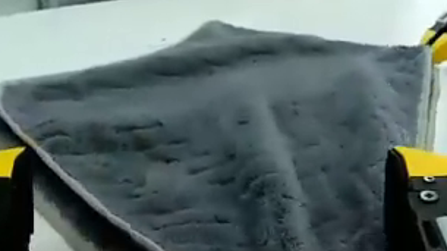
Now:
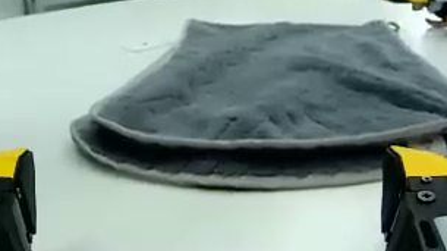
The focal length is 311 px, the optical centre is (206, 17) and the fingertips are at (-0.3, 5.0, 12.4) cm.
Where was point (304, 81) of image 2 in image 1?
[313, 84]
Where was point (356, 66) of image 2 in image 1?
[367, 71]
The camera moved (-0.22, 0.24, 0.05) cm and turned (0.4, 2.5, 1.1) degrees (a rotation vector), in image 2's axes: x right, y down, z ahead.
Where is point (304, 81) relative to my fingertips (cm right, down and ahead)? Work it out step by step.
Match in image 1: (313, 84)
Lens distortion: small
With the camera's turn undone = (313, 84) rotated by (-0.4, -2.5, -1.1) degrees = (299, 83)
Shift in x = 299 - 304 = -5 px, too small to triangulate
Depth by eye ≈ 25.5 cm
Right of the camera ≈ 8.5 cm
Down from the camera ≈ 5.6 cm
From the fingertips = (right, down, depth) - fingertips = (8.5, 5.6, 25.5) - (-0.3, 5.0, 12.4) = (8.8, 0.6, 13.1) cm
Between the fingers? no
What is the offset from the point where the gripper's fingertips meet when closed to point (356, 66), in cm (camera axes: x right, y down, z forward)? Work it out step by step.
Match in image 1: (367, 71)
Lens distortion: too large to triangulate
Depth by eye ≈ 26.8 cm
Right of the camera ≈ 14.3 cm
Down from the camera ≈ 4.7 cm
From the fingertips = (right, down, depth) - fingertips = (14.3, 4.7, 26.8) - (-0.3, 5.0, 12.4) = (14.6, -0.3, 14.4) cm
Between the fingers? no
